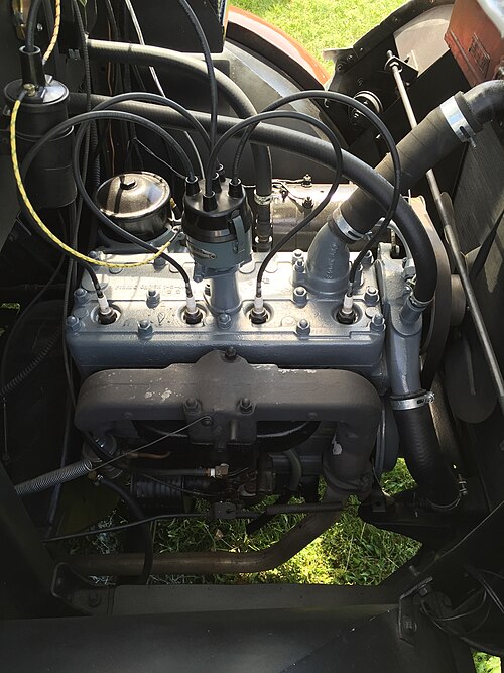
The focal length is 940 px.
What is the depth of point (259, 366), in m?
1.368
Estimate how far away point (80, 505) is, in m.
1.695
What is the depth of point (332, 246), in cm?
138.6
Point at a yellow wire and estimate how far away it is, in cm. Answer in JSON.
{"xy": [45, 227], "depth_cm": 119.9}
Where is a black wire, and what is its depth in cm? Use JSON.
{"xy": [382, 133], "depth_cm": 122.9}
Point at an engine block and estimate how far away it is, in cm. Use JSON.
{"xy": [257, 344], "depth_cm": 138.5}
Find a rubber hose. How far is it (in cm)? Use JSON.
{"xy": [323, 157], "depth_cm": 128.8}
